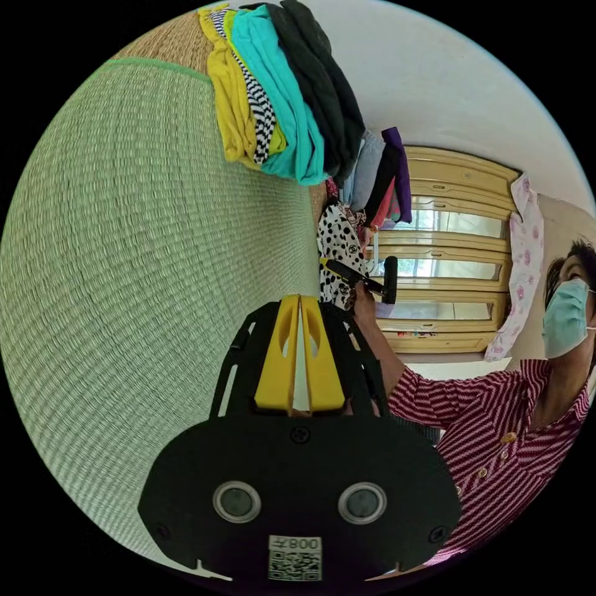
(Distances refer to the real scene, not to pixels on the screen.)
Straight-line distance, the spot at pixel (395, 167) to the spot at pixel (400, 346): 1609 mm.
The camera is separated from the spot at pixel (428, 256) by 1150 mm.
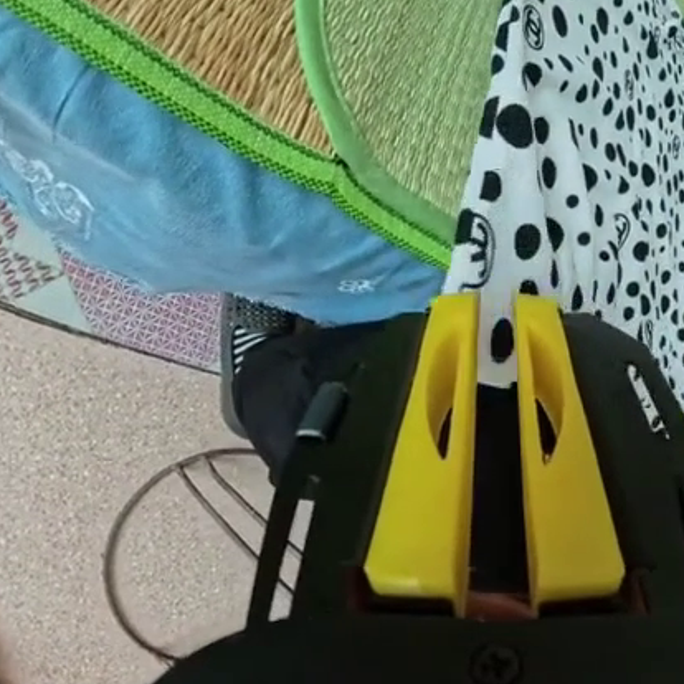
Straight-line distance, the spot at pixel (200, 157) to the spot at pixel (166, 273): 135 mm.
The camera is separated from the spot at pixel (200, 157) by 183 mm.
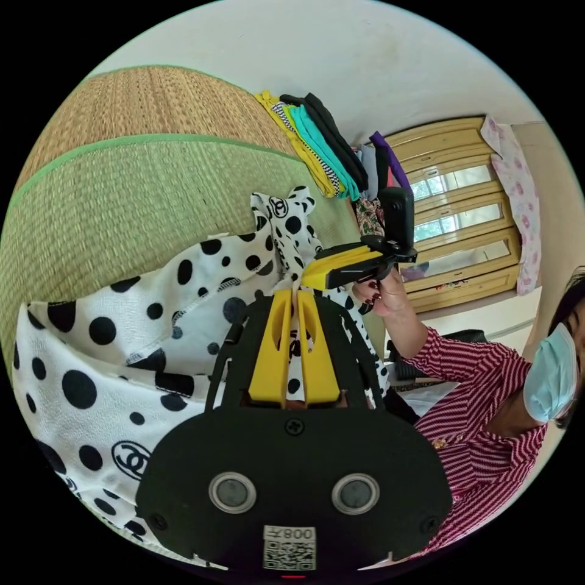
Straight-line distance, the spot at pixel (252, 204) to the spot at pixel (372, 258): 162 mm.
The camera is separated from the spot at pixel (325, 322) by 95 mm.
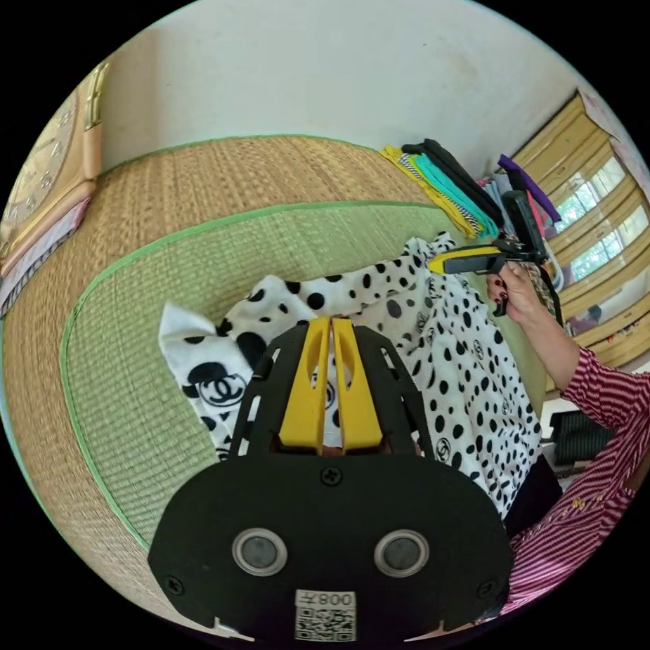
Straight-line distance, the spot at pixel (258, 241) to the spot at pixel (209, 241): 59 mm.
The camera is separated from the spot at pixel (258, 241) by 220 mm.
